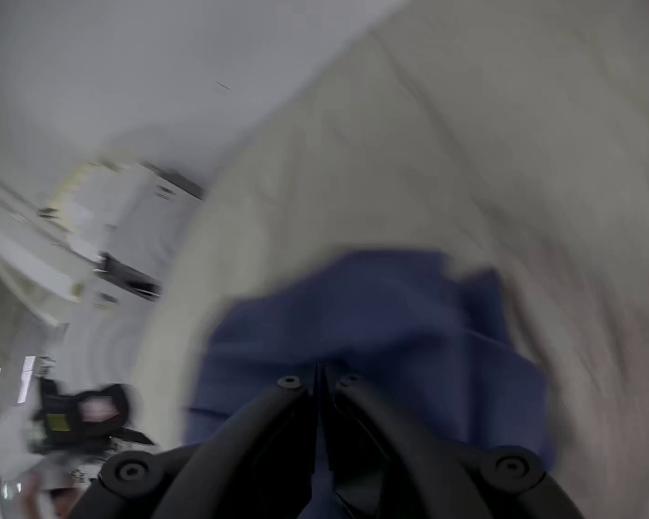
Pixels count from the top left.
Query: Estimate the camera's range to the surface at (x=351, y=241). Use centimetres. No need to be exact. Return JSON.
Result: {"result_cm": 20}
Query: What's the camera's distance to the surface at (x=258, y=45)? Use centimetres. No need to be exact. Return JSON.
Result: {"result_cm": 80}
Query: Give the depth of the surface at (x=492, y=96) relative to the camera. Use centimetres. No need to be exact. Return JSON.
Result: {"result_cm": 15}
